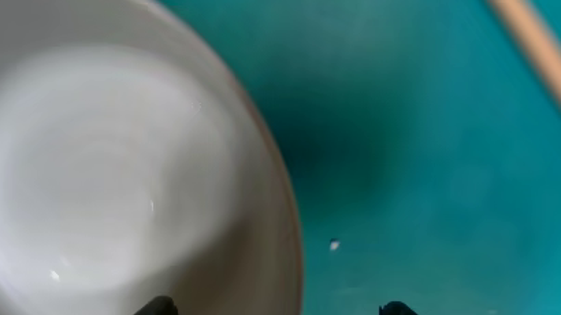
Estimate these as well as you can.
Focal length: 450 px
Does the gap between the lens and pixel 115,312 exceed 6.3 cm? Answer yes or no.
Yes
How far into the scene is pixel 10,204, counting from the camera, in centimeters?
~13.2 cm
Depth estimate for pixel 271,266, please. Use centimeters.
~13.1 cm
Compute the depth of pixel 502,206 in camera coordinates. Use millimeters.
~128 mm
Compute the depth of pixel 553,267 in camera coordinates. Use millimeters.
~130 mm
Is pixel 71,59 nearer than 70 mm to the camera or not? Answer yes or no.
No
